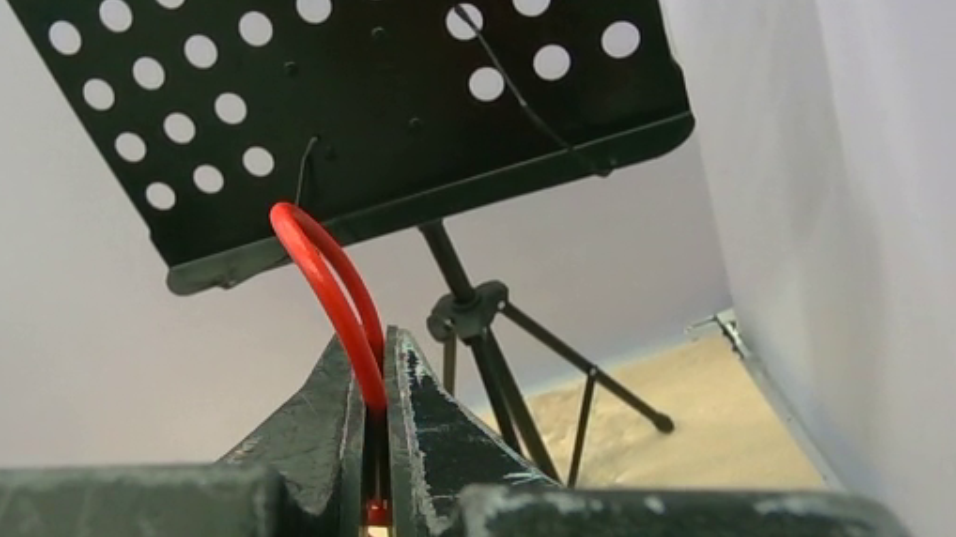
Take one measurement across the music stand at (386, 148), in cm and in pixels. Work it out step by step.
Actual size ≈ 39.9 cm
Edges: (168, 264), (658, 5)
Apparent size = √((658 − 168)² + (264 − 5)²) = 554 px
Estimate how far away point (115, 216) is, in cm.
83.1
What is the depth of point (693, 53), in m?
0.71
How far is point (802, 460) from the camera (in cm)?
71.5
